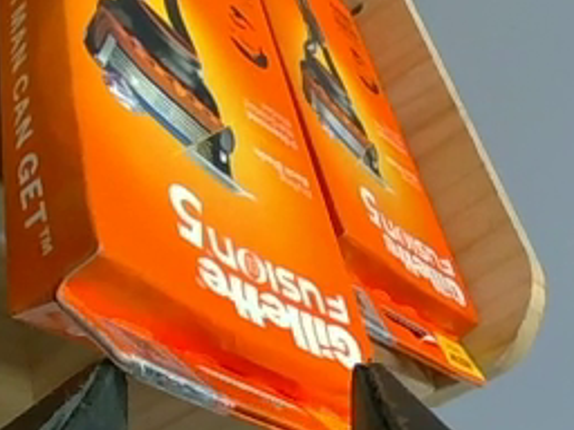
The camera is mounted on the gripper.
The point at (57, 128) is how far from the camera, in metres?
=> Looks like 0.176 m.
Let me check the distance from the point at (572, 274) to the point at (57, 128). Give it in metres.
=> It comes to 0.601 m.
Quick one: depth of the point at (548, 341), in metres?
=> That's 0.781 m.
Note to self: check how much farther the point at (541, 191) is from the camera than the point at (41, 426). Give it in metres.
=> Estimated 0.511 m.
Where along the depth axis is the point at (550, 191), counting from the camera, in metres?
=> About 0.620 m.
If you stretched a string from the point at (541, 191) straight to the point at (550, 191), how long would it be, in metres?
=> Somewhere around 0.007 m.
